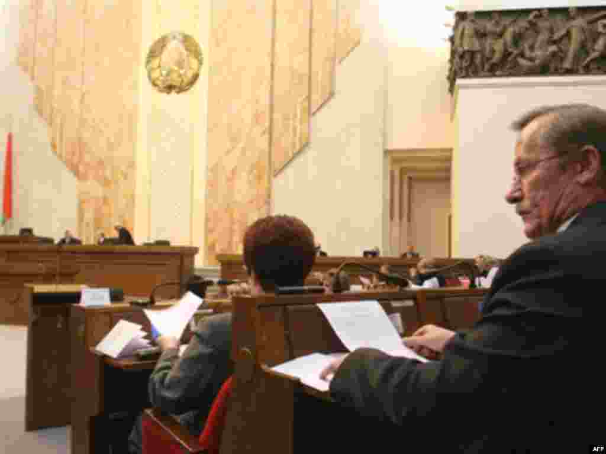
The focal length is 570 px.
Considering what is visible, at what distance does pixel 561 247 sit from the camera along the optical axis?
1011 mm

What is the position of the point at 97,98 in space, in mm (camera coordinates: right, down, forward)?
(-4414, -2763, 12195)

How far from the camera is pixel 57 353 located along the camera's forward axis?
13.8 ft

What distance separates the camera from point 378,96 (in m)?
10.7

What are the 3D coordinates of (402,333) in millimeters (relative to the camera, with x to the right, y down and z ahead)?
(325, 348, 1860)

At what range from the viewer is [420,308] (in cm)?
204

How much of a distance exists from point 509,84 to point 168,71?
6.84 m

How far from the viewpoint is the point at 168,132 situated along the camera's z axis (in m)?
11.9

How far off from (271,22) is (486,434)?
1104 centimetres

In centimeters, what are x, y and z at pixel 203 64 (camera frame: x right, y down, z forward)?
(-205, -334, 1170)

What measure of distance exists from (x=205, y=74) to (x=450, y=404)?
1140 centimetres

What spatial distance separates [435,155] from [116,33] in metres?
7.24

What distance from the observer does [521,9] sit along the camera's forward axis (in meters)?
8.13

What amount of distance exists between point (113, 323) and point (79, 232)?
10051 millimetres

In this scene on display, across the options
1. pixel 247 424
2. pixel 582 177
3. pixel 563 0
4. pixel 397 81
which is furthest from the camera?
pixel 397 81

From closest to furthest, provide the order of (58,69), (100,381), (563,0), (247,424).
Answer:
1. (247,424)
2. (100,381)
3. (563,0)
4. (58,69)

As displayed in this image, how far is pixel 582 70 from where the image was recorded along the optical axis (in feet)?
26.6

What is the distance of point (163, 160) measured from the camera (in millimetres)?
11938

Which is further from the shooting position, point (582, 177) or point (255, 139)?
point (255, 139)

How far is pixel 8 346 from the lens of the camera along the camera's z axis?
6816 mm

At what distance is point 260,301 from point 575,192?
32.6 inches

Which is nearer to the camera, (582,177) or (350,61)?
(582,177)

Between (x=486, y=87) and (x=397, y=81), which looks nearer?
(x=486, y=87)
